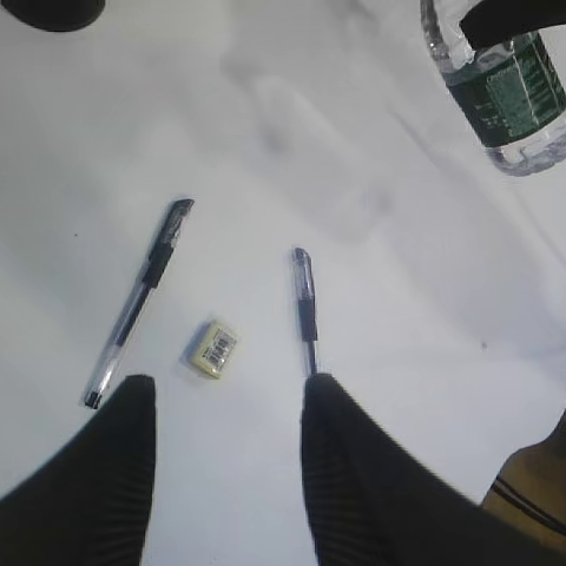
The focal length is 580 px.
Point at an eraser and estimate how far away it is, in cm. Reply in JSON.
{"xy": [214, 349], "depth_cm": 37.1}
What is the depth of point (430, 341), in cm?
45.6
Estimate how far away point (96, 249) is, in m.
0.367
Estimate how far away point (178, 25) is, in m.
0.432
